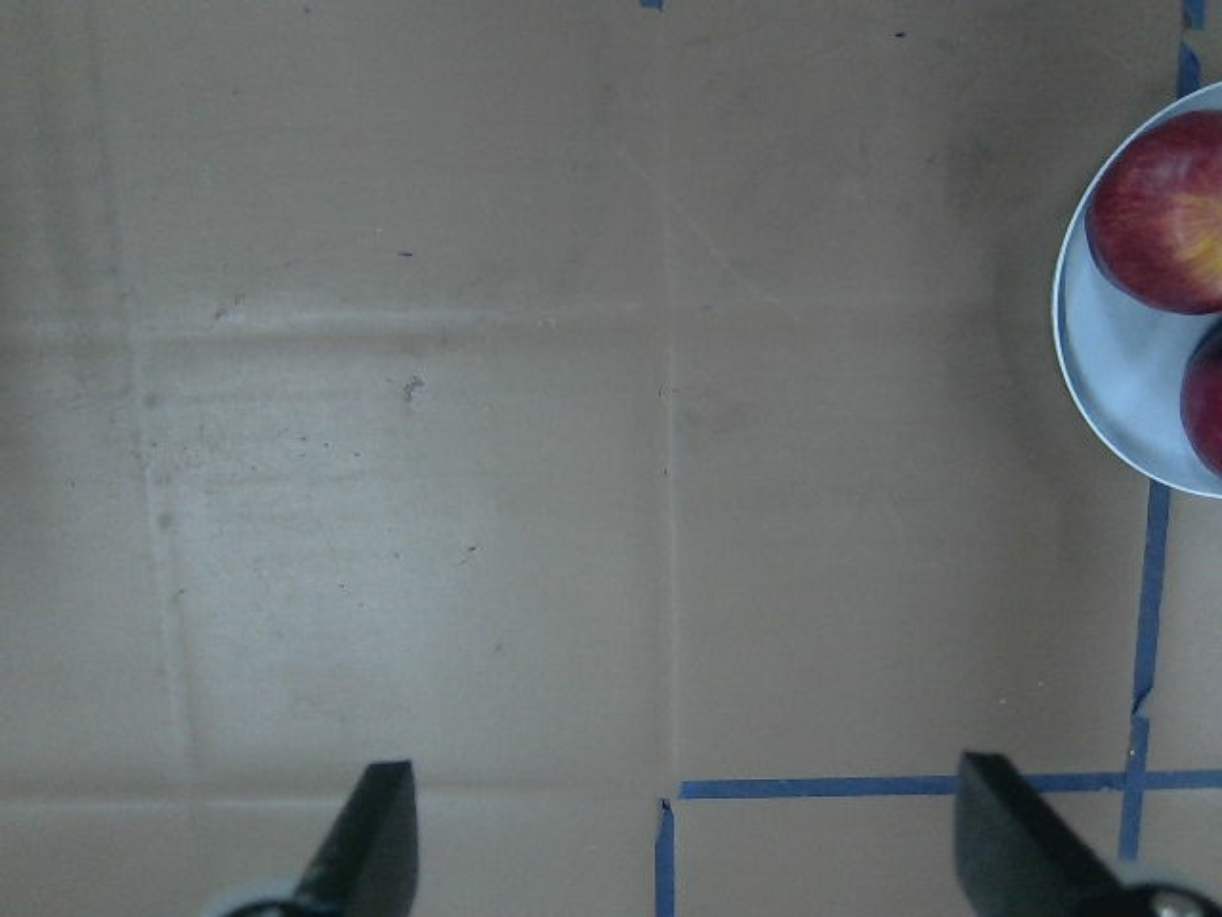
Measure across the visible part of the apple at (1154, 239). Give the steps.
True size ≈ 7.0 cm
Endpoints: (1154, 127), (1154, 306)
Size in the image = 306 − 127 = 179 px
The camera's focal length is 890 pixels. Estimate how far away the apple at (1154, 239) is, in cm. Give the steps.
Depth = focal length × true size / size in the image = 890 × 7.0 / 179 = 34.8 cm
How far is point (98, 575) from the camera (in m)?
0.434
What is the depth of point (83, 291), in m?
0.412
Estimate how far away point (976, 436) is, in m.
0.417
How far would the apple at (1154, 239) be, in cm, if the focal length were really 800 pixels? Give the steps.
Depth = focal length × true size / size in the image = 800 × 7.0 / 179 = 31.3 cm
